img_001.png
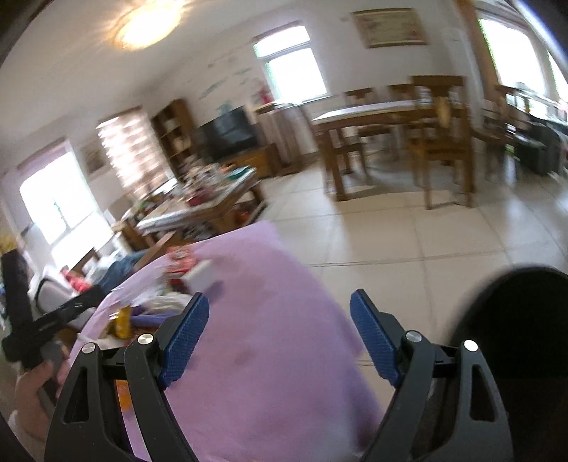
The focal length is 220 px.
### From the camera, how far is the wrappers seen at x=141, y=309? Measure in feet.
1.0 ft

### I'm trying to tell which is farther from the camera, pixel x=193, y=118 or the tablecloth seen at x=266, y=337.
Pixel x=193, y=118

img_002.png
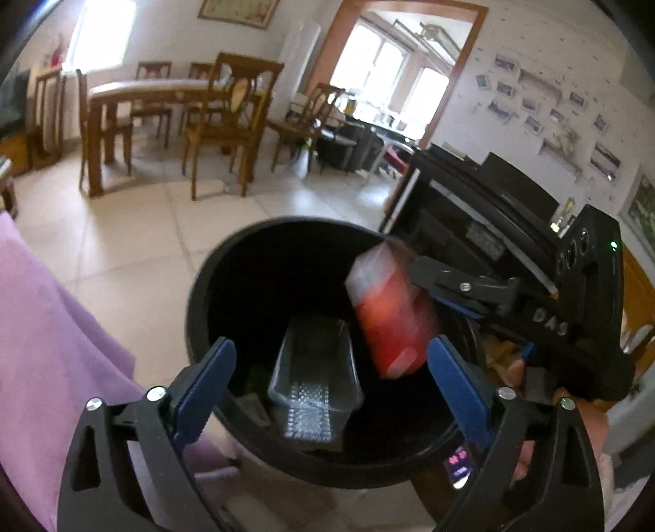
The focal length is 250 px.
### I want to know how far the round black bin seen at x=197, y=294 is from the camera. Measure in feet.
0.5 ft

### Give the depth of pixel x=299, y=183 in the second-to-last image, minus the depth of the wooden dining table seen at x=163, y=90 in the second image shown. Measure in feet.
5.5 ft

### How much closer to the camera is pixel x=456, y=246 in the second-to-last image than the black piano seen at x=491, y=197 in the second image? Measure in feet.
0.7 ft

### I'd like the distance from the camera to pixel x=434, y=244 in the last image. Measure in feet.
4.3 ft

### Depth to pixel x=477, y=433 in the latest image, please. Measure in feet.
0.2 ft

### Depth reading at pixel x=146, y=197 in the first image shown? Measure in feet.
11.1 ft

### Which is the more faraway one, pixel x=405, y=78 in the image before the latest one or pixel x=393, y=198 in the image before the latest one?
Pixel x=405, y=78 in the image before the latest one

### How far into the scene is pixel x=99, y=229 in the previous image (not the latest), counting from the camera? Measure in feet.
9.3 ft

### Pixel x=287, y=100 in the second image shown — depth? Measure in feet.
8.6 ft

